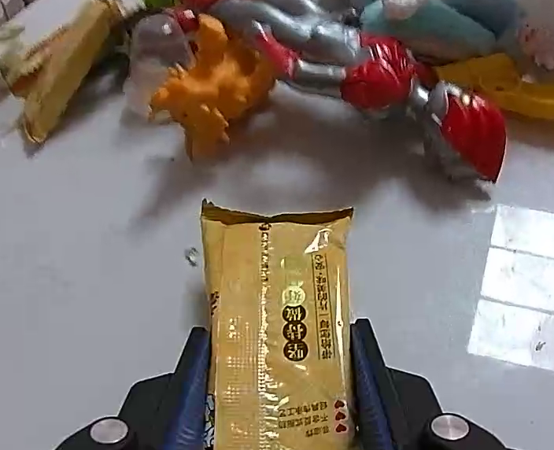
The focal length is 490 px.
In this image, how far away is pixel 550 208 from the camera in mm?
154

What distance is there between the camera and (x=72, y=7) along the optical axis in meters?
0.41

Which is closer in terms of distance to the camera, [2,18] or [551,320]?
[551,320]

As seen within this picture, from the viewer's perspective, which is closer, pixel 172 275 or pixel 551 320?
pixel 551 320

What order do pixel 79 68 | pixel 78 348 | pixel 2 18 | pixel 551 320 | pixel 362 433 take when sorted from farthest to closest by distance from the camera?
pixel 2 18 > pixel 79 68 > pixel 78 348 > pixel 551 320 > pixel 362 433

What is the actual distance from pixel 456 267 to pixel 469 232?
0.02m

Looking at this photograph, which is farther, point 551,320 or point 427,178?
point 427,178

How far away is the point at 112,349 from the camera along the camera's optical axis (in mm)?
152

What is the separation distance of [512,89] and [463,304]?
3.57 inches

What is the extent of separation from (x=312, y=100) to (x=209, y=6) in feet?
0.21

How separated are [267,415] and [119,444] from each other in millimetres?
37

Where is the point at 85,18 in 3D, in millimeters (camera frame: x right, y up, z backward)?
(-113, 122, -251)

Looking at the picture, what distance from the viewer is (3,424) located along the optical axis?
138 mm

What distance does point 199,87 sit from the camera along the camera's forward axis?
7.36 inches

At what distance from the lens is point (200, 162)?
0.676ft

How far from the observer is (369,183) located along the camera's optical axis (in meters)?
0.18

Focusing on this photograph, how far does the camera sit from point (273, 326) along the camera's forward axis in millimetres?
113

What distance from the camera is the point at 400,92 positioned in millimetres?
163

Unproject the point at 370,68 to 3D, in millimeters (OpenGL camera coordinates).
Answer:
(32, 54, -160)

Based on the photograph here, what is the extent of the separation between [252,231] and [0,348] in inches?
4.47

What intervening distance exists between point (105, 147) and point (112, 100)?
0.05m

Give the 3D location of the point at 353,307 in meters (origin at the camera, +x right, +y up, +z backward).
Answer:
(0.023, -0.025, -0.145)

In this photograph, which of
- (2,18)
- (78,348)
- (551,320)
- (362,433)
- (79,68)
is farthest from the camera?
(2,18)
